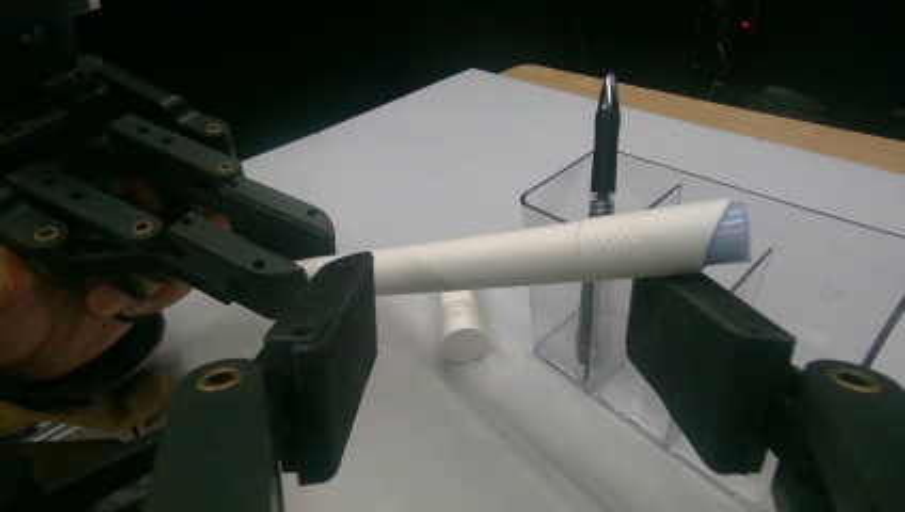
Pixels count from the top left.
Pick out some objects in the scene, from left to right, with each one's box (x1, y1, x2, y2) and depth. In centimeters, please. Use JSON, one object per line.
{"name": "white cap", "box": [440, 290, 491, 363], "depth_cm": 25.5}
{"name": "clear plastic organizer", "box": [521, 154, 905, 510], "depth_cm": 17.4}
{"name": "black pen", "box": [576, 73, 621, 384], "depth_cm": 21.1}

